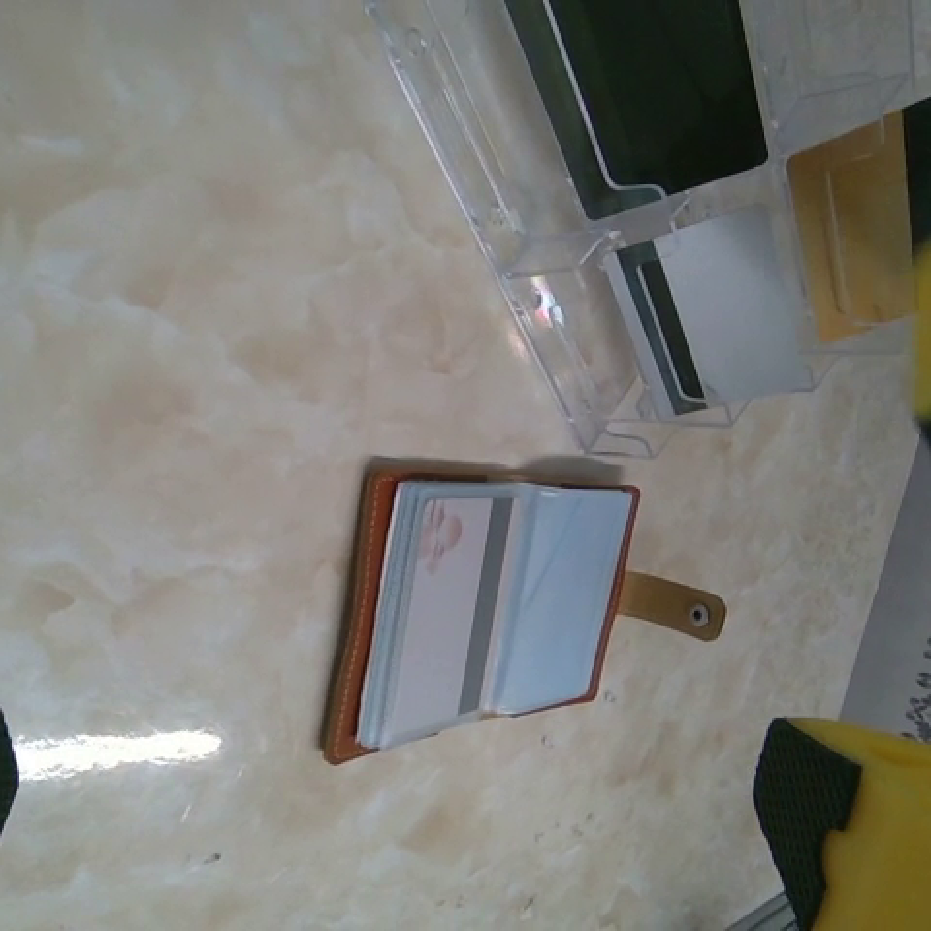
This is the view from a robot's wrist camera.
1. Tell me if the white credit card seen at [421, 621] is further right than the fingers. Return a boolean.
True
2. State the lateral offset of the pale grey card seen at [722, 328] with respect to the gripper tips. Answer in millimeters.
126 millimeters to the right, more or less.
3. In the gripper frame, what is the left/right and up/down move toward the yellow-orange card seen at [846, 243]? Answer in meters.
It's 0.17 meters to the right and 0.03 meters up in the gripper's frame.
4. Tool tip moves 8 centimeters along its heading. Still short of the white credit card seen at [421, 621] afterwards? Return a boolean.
True
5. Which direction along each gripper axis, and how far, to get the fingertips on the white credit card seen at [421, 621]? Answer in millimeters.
In the end effector's frame, the offset from the fingertips to the white credit card seen at [421, 621] is 13 millimeters to the right, 94 millimeters down and 150 millimeters forward.
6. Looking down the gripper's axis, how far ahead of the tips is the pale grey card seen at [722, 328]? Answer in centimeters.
21 centimeters forward.
